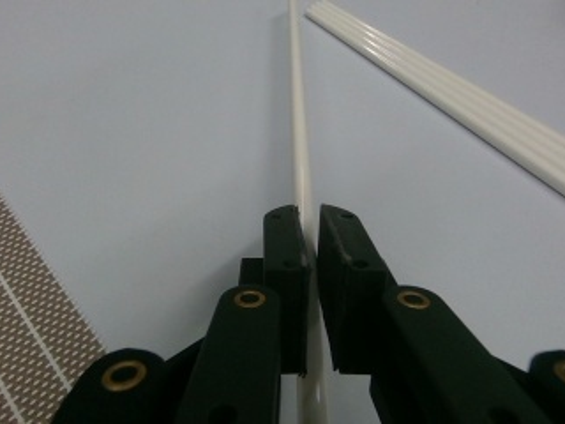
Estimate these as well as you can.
| the single chopstick seen at (x=301, y=159) depth value | 15 centimetres. |
| camera depth of the spot at pixel (x=428, y=255) | 14 centimetres. |
| the spot at pixel (x=75, y=29) distance from viewpoint | 19 centimetres. |
